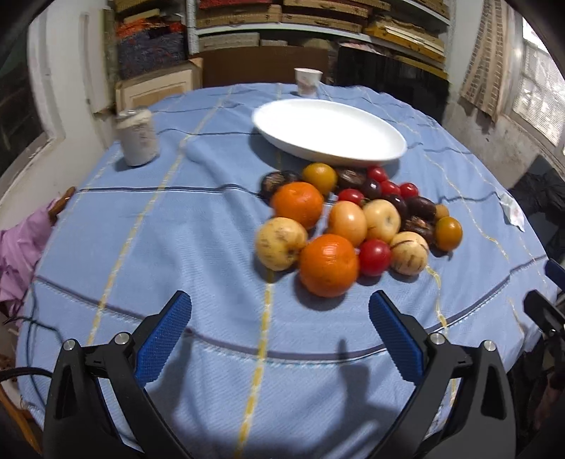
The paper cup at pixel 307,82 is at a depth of 0.494 meters.
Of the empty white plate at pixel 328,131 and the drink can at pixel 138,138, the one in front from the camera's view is the drink can.
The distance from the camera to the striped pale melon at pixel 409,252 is 0.159 meters.
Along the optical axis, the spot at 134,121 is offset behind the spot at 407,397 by 0.136 meters.
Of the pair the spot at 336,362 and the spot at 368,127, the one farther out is the spot at 368,127.
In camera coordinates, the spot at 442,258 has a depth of 0.183 meters.
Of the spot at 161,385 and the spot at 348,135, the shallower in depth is the spot at 161,385.
